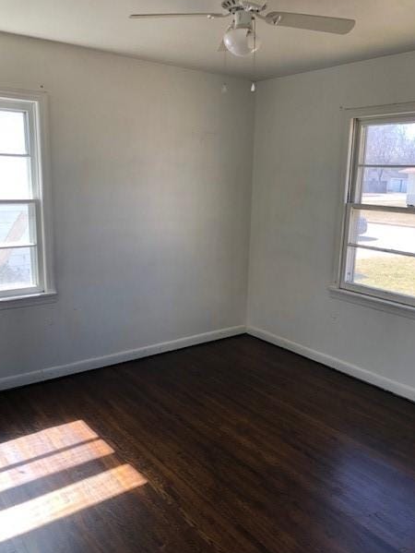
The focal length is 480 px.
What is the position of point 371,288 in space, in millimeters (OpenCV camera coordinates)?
(1352, 99, 3965)

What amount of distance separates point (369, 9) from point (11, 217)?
107 inches

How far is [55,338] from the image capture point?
3892mm

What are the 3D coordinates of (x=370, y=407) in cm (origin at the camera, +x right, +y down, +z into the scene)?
(121, 98, 357)

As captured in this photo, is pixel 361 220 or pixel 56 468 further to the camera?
pixel 361 220

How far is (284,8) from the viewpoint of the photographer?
2.64 m

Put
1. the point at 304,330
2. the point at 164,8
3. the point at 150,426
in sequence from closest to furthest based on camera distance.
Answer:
the point at 164,8 < the point at 150,426 < the point at 304,330

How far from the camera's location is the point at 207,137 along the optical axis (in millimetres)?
4472

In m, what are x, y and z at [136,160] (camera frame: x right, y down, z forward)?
(-0.60, -0.98, 4.05)

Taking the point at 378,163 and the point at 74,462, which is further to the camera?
the point at 378,163

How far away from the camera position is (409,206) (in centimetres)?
362

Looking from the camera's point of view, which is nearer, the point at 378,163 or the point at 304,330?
the point at 378,163

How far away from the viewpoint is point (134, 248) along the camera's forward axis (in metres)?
4.19

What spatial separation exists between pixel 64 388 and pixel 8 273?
98 cm

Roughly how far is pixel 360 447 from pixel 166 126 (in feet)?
9.71

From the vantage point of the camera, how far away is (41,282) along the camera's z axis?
378 cm

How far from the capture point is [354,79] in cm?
383

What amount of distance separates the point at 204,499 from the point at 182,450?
47 cm

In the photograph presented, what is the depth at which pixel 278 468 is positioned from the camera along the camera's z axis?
2798mm

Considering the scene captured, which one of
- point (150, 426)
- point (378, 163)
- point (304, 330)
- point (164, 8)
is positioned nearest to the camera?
point (164, 8)

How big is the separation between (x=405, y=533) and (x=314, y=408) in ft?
4.16

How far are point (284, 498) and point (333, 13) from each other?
2658 mm

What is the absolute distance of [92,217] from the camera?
12.8ft
